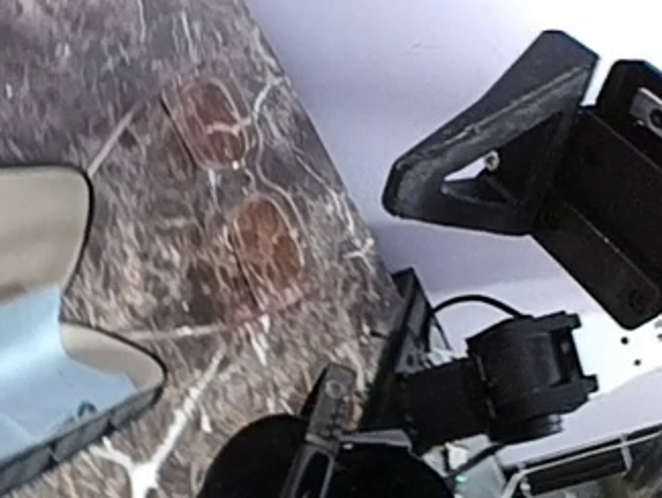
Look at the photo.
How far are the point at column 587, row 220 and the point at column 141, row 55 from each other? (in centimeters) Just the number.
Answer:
28.9
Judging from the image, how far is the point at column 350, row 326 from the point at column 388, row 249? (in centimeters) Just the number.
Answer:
22.5
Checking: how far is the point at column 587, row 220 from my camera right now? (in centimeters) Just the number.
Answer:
21.2
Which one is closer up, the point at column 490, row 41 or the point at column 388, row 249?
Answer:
point at column 490, row 41
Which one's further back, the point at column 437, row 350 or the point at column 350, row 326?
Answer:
point at column 437, row 350
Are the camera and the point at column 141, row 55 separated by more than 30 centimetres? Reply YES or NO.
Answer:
YES
